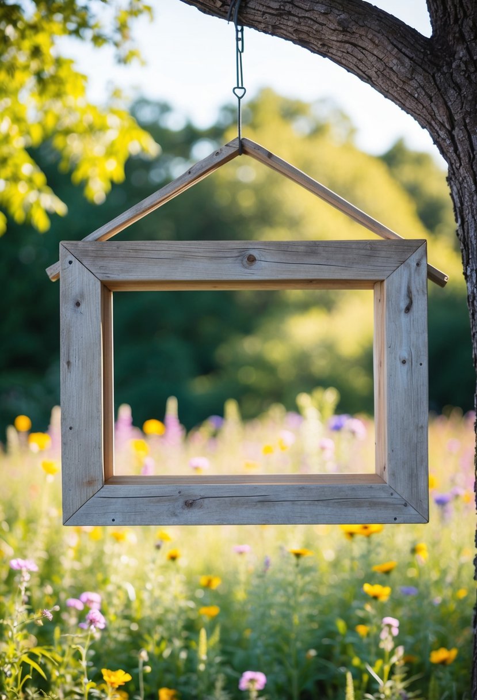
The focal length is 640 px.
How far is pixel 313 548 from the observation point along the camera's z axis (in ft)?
10.1

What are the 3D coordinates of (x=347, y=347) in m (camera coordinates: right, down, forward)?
(2.02, -0.04, 11.80)

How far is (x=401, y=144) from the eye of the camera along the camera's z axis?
2061 cm

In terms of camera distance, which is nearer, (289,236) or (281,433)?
(281,433)

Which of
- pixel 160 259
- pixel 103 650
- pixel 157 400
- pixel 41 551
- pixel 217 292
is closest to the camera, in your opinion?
pixel 160 259

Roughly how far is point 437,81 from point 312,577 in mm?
1922

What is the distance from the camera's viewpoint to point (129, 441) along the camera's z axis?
365 cm

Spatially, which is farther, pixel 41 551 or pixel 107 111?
pixel 107 111

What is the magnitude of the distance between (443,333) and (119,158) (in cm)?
965

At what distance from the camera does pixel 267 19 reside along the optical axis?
1729 millimetres

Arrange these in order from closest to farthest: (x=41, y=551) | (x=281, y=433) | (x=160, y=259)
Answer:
(x=160, y=259), (x=41, y=551), (x=281, y=433)

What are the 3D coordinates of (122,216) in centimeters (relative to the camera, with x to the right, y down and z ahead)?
(-30, -34, 164)

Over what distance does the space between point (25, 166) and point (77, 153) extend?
1.16 feet

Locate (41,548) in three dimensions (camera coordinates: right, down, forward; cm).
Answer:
(-87, 88, 281)

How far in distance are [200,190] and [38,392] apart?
6243 millimetres

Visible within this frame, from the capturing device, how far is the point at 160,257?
1.60 metres

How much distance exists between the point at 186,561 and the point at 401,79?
2404 millimetres

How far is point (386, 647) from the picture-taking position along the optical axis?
1.99m

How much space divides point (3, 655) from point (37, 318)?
12.8m

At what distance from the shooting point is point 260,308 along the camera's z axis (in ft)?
49.8

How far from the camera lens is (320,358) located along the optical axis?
1199 centimetres

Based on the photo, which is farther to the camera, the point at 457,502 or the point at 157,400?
the point at 157,400

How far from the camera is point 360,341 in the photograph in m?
11.8
